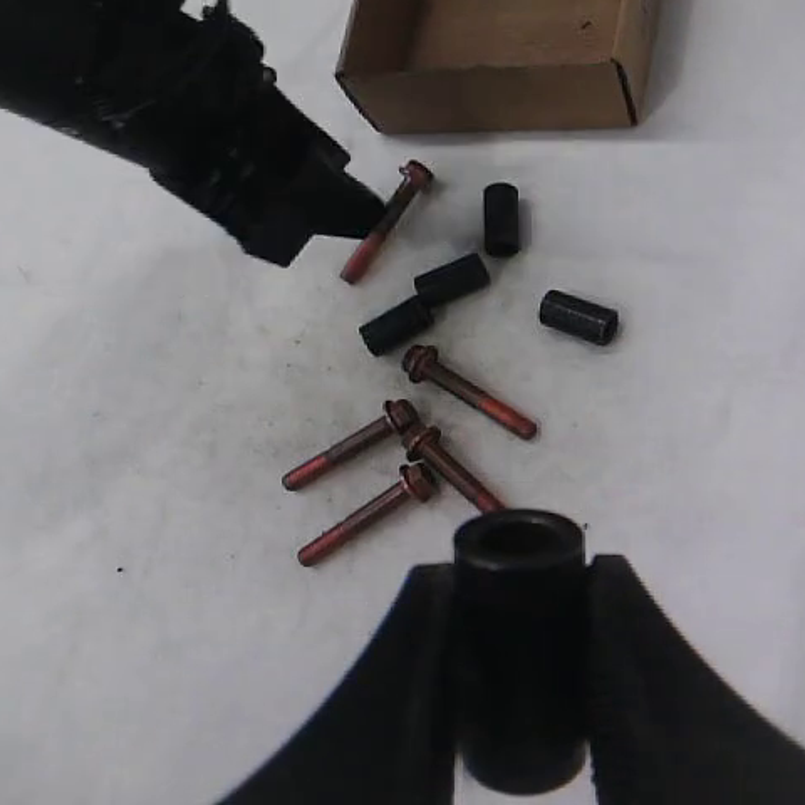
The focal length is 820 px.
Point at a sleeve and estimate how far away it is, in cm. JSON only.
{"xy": [520, 673], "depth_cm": 10.2}
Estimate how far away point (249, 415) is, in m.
0.423
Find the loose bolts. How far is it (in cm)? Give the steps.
Location: (472, 391)
Endpoints: (408, 352), (524, 440)
Size in pixels = √((524 - 408)² + (440 - 352)²) = 146 px
True size ≈ 7.2 cm
Depth = focal length × true size / size in pixels = 820 × 7.2 / 146 = 40.4 cm
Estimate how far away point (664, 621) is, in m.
0.096
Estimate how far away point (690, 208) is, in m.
0.385
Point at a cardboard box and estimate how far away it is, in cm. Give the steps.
Location: (488, 94)
Endpoints: (337, 67), (649, 67)
Size in pixels = 649 - 337 = 312 px
True size ≈ 15.8 cm
Depth = focal length × true size / size in pixels = 820 × 15.8 / 312 = 41.5 cm
